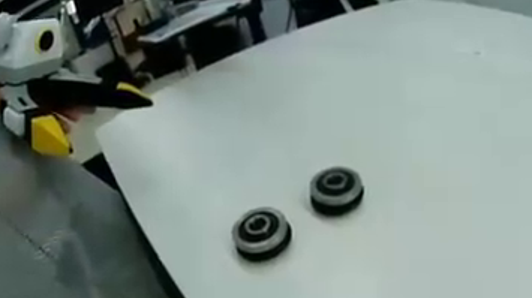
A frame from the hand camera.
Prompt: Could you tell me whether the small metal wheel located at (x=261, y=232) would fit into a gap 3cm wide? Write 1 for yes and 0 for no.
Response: 0

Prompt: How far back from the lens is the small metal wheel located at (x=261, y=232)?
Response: 227mm, roughly.

